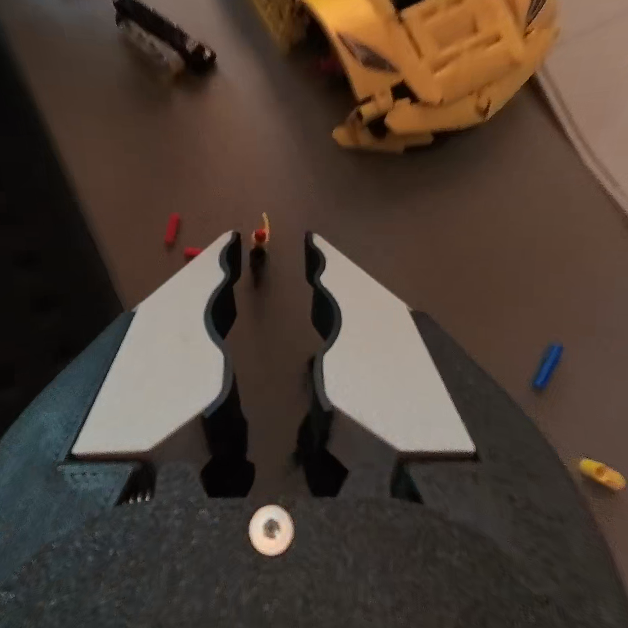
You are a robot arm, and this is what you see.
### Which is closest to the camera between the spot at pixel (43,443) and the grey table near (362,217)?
spot at pixel (43,443)

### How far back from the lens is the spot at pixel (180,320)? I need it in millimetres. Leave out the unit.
89

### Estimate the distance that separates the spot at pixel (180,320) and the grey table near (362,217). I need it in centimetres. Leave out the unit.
13.1

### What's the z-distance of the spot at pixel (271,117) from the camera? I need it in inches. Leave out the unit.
7.5

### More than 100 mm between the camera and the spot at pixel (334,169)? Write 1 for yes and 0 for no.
1

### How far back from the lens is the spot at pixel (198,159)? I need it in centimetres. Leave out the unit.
18.2

